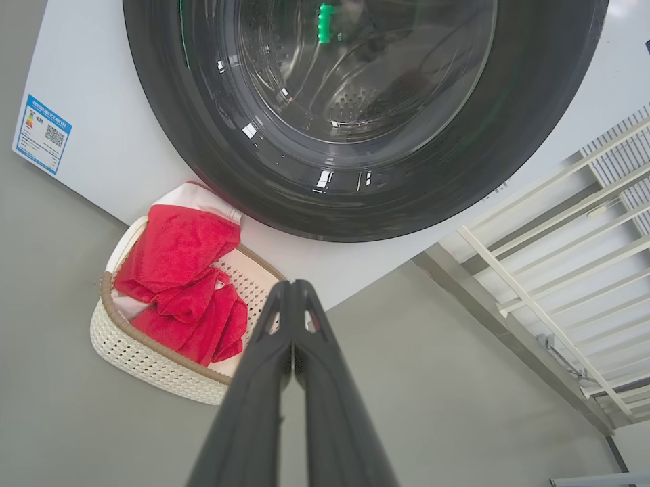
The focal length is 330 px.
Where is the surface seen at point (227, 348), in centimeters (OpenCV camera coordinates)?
(-15.4, 16.6, 51.5)

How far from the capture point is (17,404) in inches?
13.28

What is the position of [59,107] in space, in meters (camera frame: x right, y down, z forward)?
(-0.374, -0.193, 0.416)

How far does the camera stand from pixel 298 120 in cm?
45.4

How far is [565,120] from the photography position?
0.405 metres

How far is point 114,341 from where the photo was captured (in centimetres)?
36.8

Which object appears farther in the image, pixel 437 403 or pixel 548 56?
pixel 437 403

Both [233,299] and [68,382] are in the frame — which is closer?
[68,382]

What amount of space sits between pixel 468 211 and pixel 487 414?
95.7cm

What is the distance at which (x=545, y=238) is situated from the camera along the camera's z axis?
152.3cm

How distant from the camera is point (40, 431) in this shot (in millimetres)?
340

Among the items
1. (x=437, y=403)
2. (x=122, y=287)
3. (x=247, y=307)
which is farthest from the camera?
(x=437, y=403)

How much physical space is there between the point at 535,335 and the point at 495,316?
40.9 centimetres

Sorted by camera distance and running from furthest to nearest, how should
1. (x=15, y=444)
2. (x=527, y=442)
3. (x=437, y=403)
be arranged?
(x=527, y=442), (x=437, y=403), (x=15, y=444)

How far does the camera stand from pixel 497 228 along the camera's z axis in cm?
156.3

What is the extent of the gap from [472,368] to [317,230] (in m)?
1.085

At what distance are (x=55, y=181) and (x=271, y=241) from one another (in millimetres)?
388

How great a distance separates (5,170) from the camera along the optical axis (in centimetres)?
46.0

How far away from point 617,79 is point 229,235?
20.53 inches

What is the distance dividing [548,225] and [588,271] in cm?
39.9

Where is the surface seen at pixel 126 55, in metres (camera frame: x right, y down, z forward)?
(-0.241, -0.231, 0.368)

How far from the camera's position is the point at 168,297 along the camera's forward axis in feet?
1.487

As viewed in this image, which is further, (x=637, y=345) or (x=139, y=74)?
(x=637, y=345)
